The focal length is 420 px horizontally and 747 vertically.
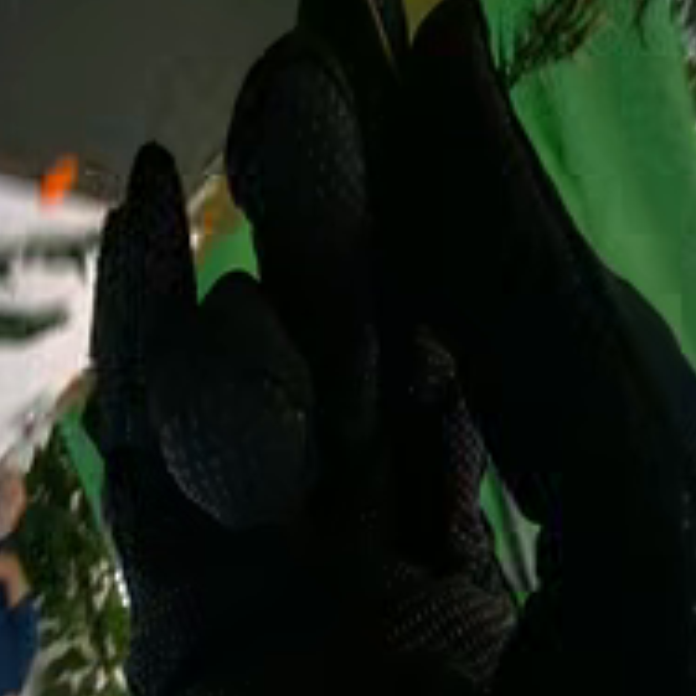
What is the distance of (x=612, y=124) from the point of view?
1221mm

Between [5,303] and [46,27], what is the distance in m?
0.138

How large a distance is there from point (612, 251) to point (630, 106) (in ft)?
0.757

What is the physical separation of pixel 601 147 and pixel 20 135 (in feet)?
4.561

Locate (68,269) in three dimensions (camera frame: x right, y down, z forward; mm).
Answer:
(-175, -28, 253)

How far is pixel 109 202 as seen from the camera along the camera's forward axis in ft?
0.775

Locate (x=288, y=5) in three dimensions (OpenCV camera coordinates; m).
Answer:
(-0.033, -0.107, 0.232)

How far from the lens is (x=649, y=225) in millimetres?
1247

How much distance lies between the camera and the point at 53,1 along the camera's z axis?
136 millimetres

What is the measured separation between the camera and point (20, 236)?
0.199 meters

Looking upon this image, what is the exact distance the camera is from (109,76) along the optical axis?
0.570ft

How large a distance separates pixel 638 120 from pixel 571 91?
19.4 centimetres

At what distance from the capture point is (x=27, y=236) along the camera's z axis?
0.203m

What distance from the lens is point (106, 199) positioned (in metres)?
0.232

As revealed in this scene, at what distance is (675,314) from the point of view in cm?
125.8

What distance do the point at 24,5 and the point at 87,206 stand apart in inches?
4.01

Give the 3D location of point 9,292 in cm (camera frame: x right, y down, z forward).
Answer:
(-18.9, -1.8, 22.4)

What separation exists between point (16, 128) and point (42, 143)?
14 millimetres
